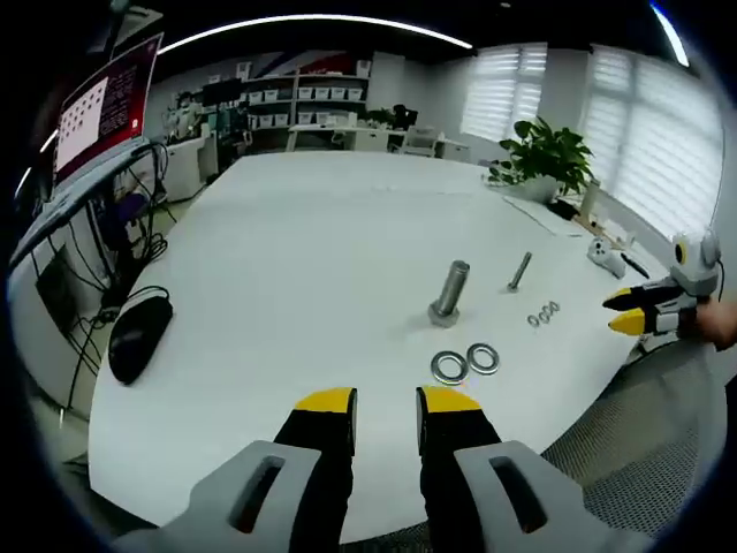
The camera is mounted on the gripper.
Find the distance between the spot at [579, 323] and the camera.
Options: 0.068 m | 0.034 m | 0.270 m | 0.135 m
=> 0.270 m
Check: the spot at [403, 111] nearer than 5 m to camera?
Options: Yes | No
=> Yes
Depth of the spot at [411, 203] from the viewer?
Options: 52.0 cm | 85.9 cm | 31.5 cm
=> 52.0 cm
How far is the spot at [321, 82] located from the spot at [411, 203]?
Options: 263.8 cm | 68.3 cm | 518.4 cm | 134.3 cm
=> 518.4 cm
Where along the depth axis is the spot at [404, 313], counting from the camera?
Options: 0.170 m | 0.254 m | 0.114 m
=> 0.254 m
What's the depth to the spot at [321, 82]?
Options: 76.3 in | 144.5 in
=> 144.5 in
